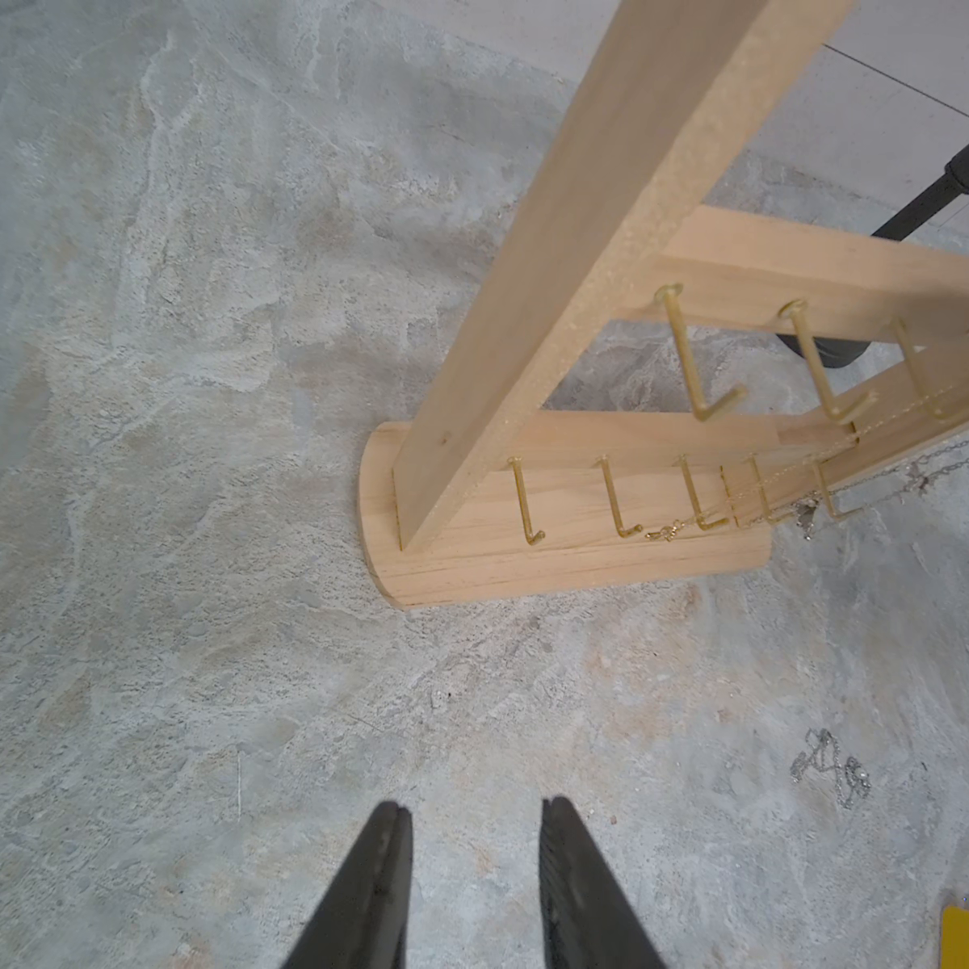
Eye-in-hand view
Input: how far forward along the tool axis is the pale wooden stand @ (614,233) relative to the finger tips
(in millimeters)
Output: ~41mm
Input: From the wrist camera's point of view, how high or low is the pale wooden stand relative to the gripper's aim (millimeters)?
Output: 85mm up
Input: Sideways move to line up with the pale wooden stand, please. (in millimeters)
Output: 24mm to the right
